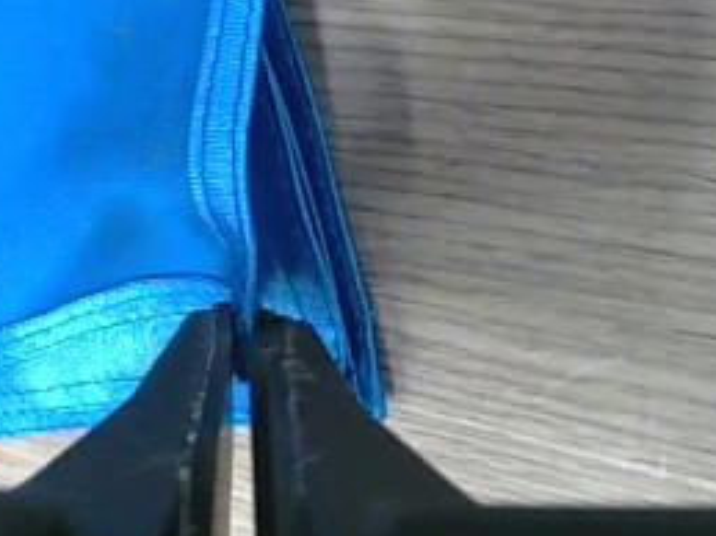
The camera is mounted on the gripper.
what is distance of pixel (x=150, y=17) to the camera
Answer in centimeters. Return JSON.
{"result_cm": 14.8}

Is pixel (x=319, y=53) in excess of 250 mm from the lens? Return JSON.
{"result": false}

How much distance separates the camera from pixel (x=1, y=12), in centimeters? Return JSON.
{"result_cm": 15.7}

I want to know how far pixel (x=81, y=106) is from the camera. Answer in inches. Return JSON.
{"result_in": 6.3}

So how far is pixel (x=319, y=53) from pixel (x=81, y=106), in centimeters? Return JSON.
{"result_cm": 3.9}

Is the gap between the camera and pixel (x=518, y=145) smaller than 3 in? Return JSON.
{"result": false}

